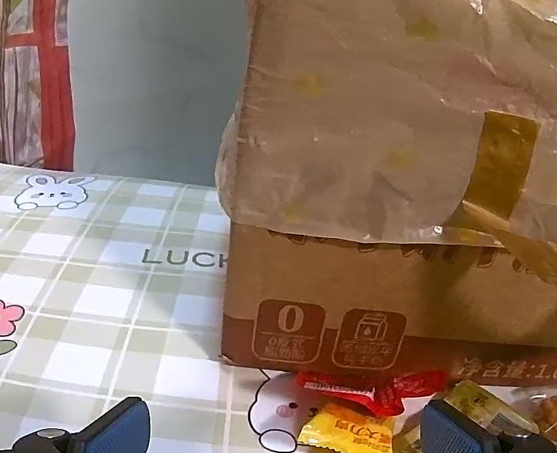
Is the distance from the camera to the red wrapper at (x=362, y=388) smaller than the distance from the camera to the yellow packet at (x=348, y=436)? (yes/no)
No.

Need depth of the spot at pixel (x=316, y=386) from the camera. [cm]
25.9 cm.

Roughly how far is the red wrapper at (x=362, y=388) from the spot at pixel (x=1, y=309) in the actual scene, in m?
0.234 m.

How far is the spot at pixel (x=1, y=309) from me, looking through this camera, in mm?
299 mm.

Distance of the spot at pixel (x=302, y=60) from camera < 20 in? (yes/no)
Yes.

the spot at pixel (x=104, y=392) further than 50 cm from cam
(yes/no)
No.

